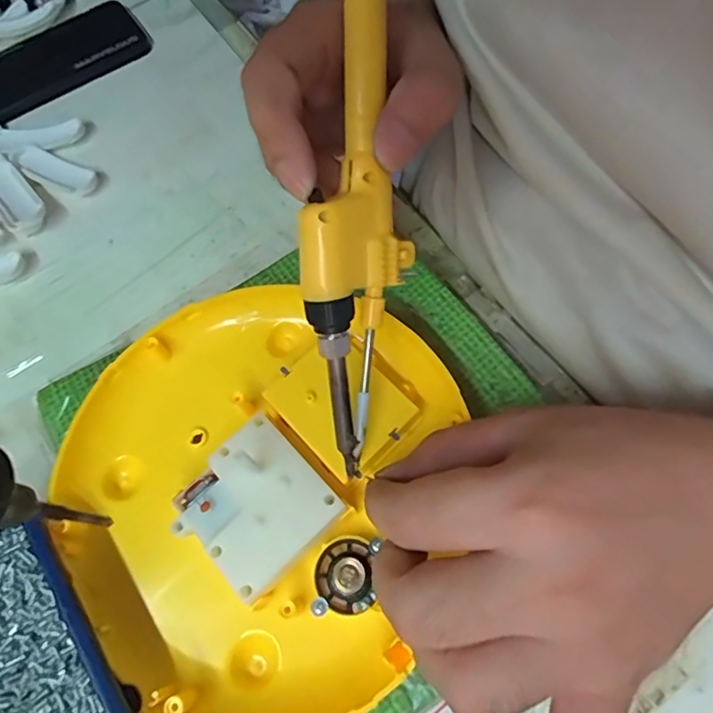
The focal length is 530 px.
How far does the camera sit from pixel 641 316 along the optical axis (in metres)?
0.238

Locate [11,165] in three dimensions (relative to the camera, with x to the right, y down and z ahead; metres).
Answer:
(-0.241, -0.134, 0.359)

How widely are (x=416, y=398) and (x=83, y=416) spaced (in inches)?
6.25

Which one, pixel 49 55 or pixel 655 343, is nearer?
pixel 655 343

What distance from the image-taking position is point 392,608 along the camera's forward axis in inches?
6.70

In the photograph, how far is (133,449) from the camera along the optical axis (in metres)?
0.257

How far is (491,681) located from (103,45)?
0.480 metres

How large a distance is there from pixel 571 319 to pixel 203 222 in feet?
0.767

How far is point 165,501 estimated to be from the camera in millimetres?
251

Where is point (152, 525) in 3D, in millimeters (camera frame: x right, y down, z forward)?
(-94, 77, 246)

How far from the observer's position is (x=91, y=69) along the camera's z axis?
0.399 meters

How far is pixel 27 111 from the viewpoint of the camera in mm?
392

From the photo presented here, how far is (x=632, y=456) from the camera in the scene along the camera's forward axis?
176 mm

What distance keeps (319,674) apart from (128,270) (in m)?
0.251

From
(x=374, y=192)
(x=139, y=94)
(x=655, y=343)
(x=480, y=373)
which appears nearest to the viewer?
(x=374, y=192)

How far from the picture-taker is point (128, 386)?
0.260 m

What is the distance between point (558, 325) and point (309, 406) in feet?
0.425

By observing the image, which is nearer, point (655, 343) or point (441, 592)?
point (441, 592)

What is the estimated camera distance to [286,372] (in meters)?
0.255

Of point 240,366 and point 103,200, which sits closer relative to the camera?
point 240,366

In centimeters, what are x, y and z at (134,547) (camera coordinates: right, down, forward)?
(-10.0, 8.5, 24.2)

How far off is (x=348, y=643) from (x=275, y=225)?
237 millimetres

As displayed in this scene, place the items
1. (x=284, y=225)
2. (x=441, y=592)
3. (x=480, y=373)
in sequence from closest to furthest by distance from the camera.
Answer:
(x=441, y=592) < (x=480, y=373) < (x=284, y=225)
